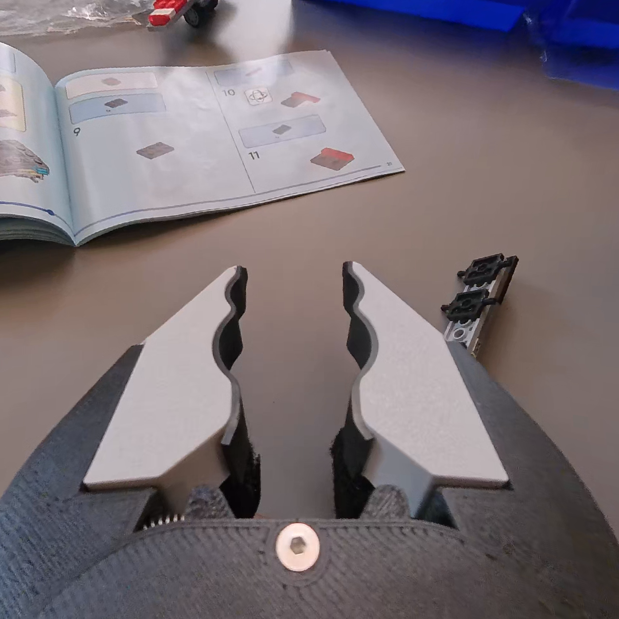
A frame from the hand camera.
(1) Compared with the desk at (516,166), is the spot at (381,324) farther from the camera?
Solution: No
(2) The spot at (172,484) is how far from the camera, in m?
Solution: 0.063
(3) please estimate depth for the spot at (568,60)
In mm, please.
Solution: 296
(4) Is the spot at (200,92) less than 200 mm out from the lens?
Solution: No
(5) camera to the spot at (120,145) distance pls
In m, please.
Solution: 0.203
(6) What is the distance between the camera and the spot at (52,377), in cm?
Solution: 15.3
